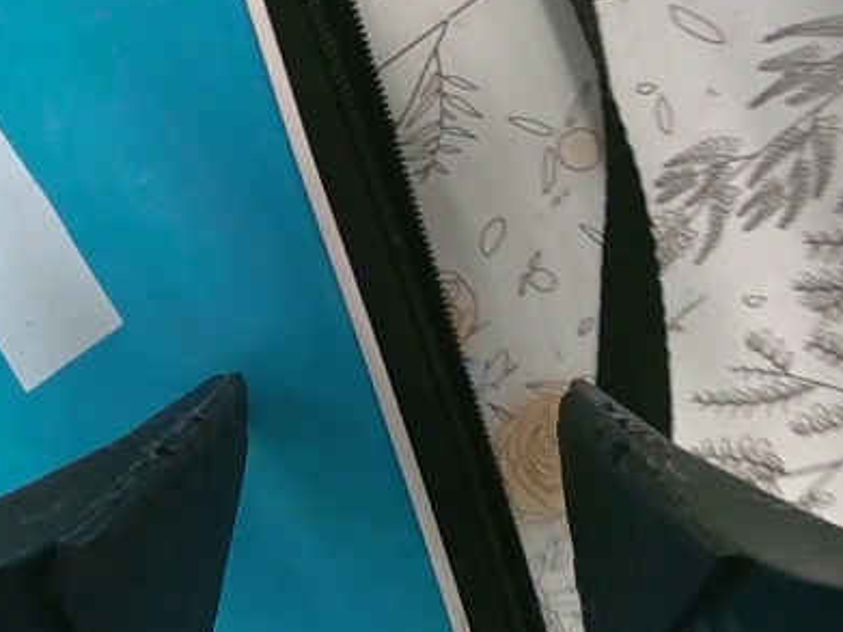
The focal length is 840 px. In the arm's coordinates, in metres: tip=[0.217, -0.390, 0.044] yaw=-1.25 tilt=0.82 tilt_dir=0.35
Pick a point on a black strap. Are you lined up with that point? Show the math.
Black strap: pixel (632, 337)
Going straight down, the gripper lands at: (397, 399)
Error right in the image ≈ 0.048 m
Error up in the image ≈ 0.008 m
Image right, in the arm's axes = (cos(yaw), sin(yaw)) = (cos(-1.25), sin(-1.25)) = (0.315, -0.949)
Image up, in the arm's axes = (-sin(yaw), cos(yaw)) = (0.949, 0.315)
Move = error right × image right + error up × image up = 0.048 × (0.315, -0.949) + 0.008 × (0.949, 0.315) = (0.023, -0.043) m
New position = tip + move = (0.217, -0.390) + (0.023, -0.043) = (0.240, -0.433) m
Distance to move = √(0.023² + (-0.043)²) = 0.049 m
Lined up (within 0.02 m)? 0.049 ≥ 0.02, so no
